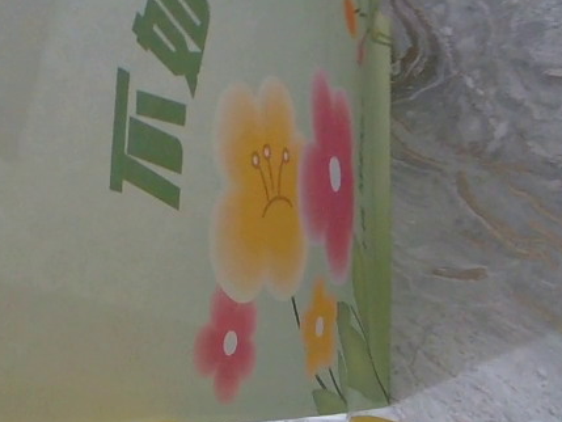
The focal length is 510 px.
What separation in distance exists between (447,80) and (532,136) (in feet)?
0.173

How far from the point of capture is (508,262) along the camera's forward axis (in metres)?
0.231

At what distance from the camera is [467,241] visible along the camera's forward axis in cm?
24.2

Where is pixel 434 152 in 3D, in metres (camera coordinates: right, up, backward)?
(0.077, 0.029, -0.262)

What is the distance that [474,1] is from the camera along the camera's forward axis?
0.278 metres

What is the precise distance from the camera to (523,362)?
0.709 feet

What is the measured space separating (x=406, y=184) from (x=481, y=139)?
4.0cm

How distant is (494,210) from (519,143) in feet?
0.110

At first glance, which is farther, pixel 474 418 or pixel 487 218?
pixel 487 218

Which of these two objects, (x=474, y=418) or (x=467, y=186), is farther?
(x=467, y=186)

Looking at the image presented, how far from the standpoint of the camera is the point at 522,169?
241 mm

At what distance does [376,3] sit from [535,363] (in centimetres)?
20.8

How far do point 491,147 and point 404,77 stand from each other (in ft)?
0.205

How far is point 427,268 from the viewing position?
9.70 inches

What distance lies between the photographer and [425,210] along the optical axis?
0.256 meters

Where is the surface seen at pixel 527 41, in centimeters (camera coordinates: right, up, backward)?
(11.9, 8.2, -25.8)

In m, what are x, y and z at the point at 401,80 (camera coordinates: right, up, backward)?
(0.064, 0.069, -0.283)

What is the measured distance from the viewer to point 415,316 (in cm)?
24.2

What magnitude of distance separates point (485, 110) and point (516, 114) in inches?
0.57

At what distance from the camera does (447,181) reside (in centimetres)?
25.5
